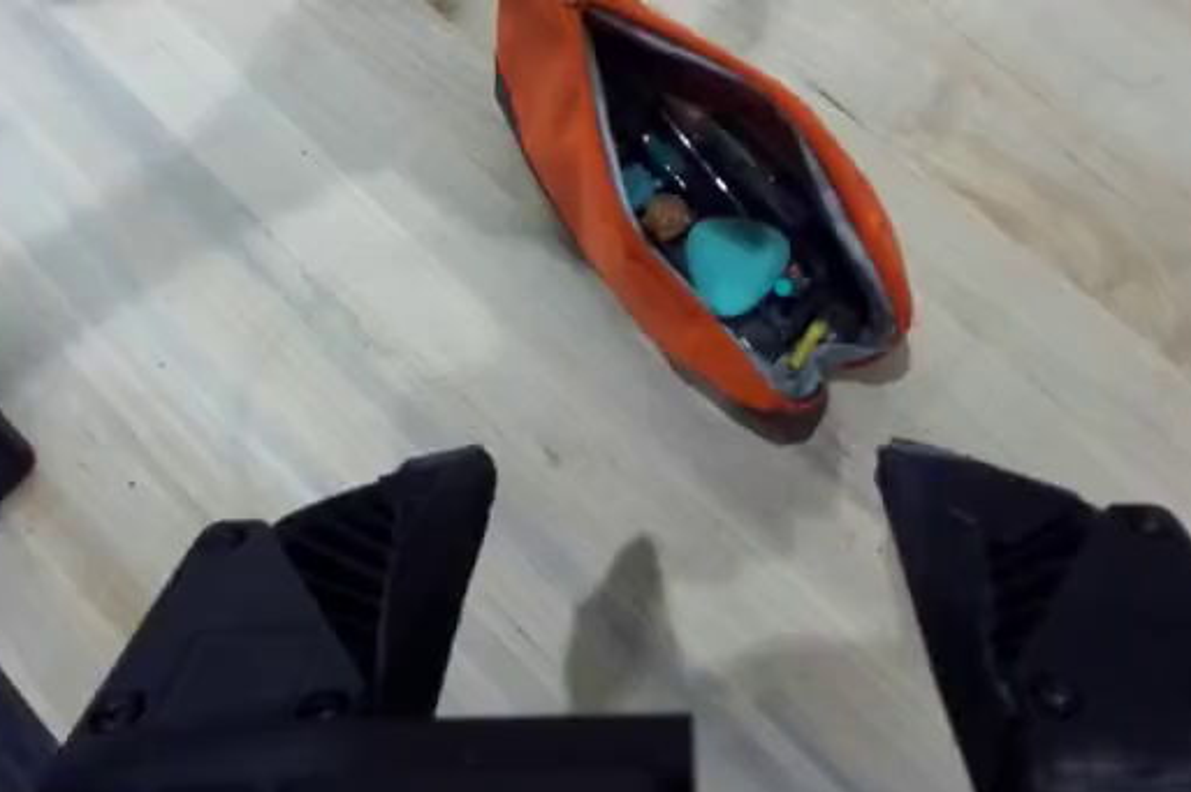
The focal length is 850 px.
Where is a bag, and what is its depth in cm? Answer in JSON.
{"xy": [703, 184], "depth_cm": 35.9}
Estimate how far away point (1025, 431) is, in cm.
36.0
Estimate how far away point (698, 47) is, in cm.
30.9
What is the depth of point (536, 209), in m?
0.402
